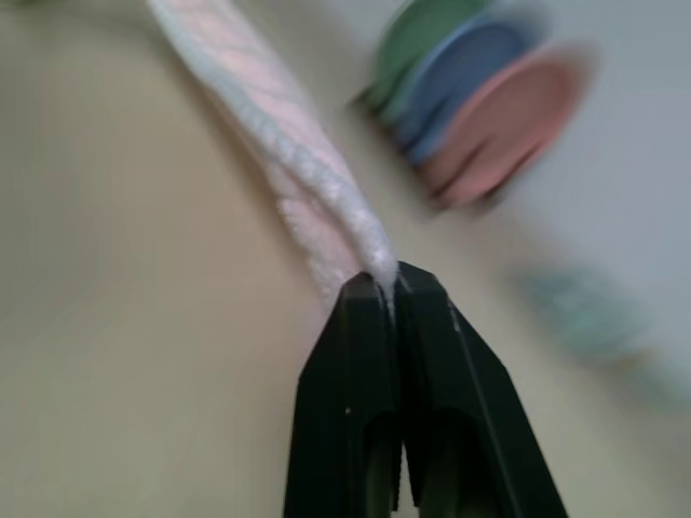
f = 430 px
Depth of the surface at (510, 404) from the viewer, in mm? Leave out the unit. 62
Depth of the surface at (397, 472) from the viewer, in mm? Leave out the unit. 63
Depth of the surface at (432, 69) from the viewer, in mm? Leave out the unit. 465
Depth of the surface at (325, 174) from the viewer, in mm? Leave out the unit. 100
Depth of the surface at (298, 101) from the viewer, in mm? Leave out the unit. 129
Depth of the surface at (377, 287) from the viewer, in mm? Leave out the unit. 80
